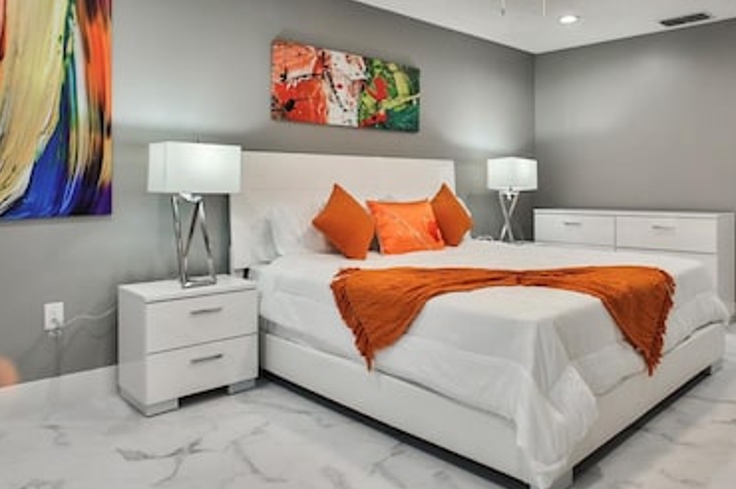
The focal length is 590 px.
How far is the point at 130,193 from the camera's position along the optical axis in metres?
3.43

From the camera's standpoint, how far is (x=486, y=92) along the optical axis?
17.7ft

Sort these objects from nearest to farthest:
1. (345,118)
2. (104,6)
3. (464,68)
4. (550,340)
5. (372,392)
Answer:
(550,340) < (372,392) < (104,6) < (345,118) < (464,68)

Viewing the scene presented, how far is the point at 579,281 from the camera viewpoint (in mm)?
2605

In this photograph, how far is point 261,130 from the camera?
12.9ft

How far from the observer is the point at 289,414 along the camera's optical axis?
10.0 ft

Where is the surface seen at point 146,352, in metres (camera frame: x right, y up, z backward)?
(-1.06, -0.51, -3.04)

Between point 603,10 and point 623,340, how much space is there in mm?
2985

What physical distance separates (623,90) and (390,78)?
2.29 m

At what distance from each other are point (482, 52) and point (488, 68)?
0.54 feet

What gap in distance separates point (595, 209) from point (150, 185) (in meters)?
3.90

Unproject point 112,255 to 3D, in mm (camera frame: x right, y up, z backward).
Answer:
(-1375, -43, -3393)

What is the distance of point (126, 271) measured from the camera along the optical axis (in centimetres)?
345

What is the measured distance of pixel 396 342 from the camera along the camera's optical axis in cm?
255

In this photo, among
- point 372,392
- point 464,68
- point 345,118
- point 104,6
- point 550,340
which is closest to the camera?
point 550,340

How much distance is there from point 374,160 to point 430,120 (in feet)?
2.84

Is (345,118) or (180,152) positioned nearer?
(180,152)

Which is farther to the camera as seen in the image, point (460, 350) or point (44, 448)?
point (44, 448)

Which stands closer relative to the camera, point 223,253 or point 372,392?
point 372,392

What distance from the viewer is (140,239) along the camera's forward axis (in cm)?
348

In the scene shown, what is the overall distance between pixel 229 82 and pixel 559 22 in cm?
277

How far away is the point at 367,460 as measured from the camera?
2.51m

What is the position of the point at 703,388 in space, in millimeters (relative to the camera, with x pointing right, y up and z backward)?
(1824, -779, -3138)
